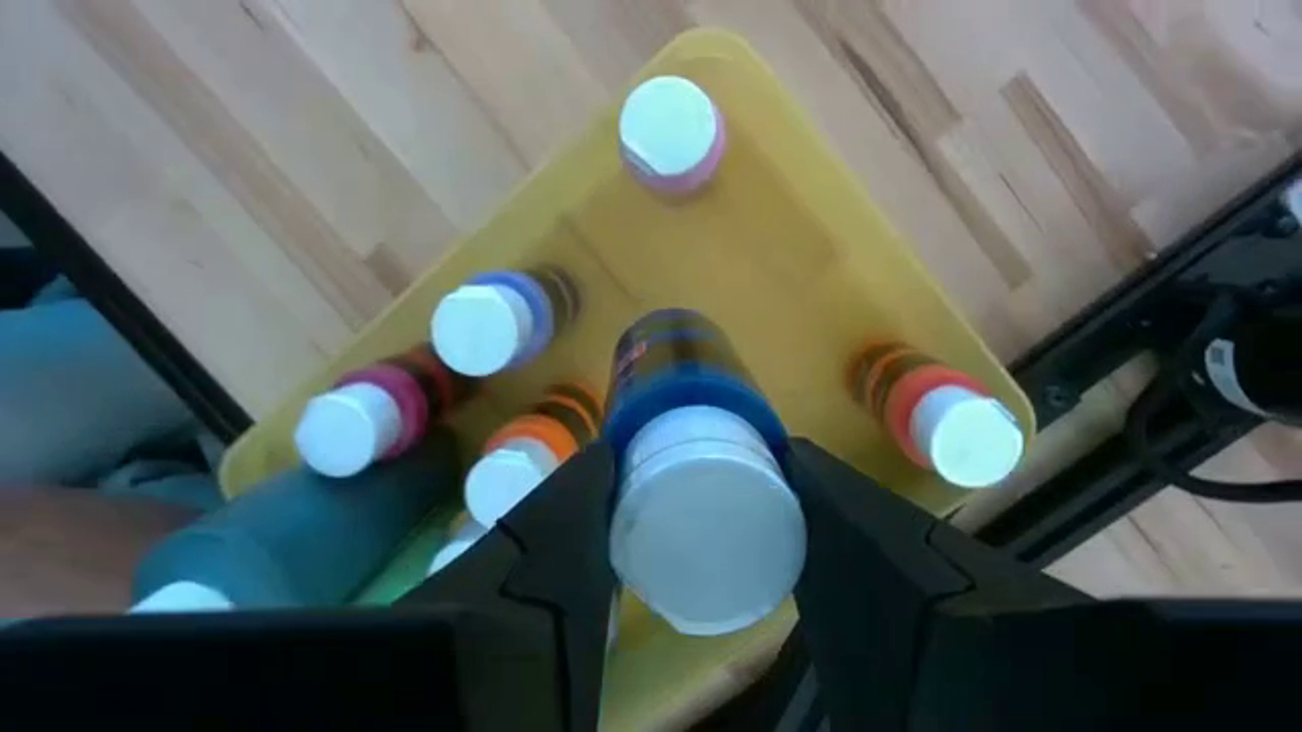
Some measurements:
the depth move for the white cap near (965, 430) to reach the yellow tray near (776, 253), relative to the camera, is farther
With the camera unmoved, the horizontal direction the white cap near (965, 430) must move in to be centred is left.
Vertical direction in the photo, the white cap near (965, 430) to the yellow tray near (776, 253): up.
